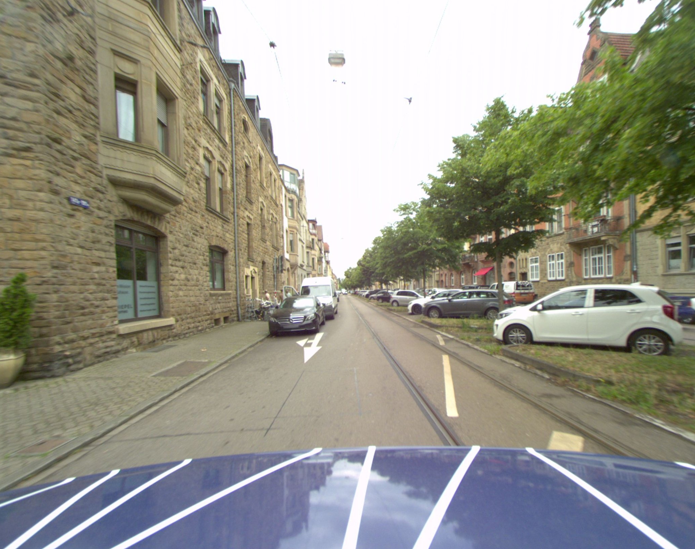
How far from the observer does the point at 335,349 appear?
8.84m

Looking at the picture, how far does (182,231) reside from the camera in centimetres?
1106

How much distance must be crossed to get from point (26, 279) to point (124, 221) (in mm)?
2636

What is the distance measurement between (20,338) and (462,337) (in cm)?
995

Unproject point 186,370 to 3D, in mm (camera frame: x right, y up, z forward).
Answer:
(-3546, -2155, 7064)

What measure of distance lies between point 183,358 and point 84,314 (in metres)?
2.24

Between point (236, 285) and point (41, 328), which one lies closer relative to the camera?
point (41, 328)

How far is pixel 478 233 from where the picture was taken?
11.4 m

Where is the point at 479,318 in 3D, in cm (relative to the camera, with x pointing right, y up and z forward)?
(570, -189, 1260)

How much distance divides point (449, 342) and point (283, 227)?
918 inches

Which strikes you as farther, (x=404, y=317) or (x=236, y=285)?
(x=404, y=317)

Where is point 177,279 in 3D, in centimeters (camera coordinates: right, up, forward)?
(-544, -21, 1046)

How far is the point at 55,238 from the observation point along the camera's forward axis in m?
6.34

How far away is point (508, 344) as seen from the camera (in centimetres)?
710

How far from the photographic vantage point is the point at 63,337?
629cm

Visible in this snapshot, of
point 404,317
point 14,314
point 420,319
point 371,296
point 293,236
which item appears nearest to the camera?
point 14,314

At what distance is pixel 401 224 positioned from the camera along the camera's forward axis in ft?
66.8

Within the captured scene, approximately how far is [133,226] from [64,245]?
90.4 inches

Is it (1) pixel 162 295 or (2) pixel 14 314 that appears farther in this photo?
(1) pixel 162 295

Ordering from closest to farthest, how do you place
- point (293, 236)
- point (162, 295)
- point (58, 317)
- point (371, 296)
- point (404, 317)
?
point (58, 317)
point (162, 295)
point (404, 317)
point (293, 236)
point (371, 296)

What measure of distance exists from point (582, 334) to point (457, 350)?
278 centimetres

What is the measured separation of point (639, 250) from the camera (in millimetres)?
15953

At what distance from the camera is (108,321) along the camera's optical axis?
7.46 meters
